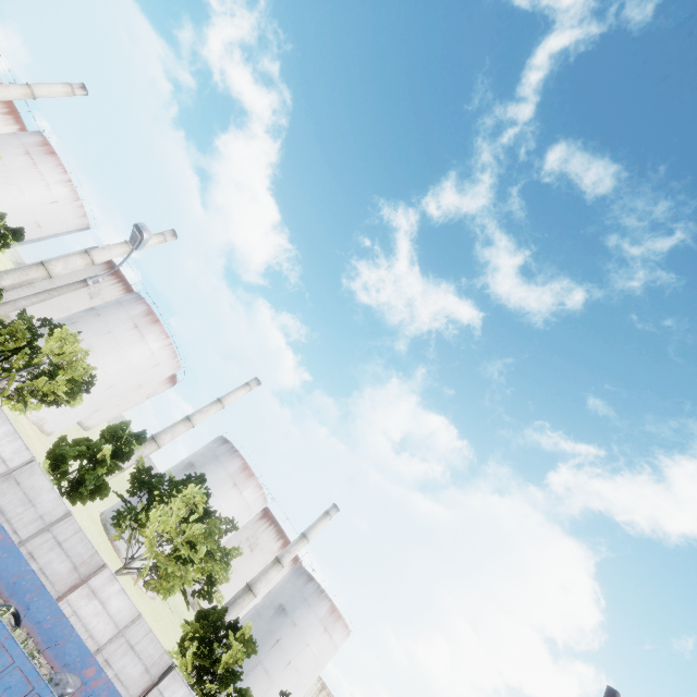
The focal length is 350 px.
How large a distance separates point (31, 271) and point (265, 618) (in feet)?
180

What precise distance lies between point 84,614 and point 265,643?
42.1 metres

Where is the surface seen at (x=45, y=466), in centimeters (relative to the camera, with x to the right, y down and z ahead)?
(-1686, 657, 1938)

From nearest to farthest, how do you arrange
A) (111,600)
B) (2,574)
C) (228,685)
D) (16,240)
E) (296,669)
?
(2,574)
(111,600)
(228,685)
(16,240)
(296,669)

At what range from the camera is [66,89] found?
4862 centimetres

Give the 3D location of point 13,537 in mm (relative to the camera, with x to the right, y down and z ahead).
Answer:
(-14842, 8374, 15445)

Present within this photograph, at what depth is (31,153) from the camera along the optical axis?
44.0 meters

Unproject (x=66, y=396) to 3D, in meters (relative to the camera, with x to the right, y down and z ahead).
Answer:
(-16.69, 2.87, 20.66)

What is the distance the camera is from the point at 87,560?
54.0 ft

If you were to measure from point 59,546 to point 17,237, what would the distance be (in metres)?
21.1

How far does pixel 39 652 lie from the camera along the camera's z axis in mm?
12070

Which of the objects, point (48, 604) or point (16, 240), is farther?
point (16, 240)

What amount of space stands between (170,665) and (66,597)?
612 cm

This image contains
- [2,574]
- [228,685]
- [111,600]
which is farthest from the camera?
[228,685]

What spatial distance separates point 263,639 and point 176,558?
39607mm

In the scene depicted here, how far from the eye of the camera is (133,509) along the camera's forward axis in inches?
827

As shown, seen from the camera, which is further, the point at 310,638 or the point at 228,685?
the point at 310,638

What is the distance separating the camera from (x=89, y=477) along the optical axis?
21.2 metres

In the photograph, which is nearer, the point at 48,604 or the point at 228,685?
the point at 48,604

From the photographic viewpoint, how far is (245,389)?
53.3 m

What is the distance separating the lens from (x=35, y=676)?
33.5ft

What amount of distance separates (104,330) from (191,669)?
39412 mm

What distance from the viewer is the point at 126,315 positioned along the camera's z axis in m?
46.0
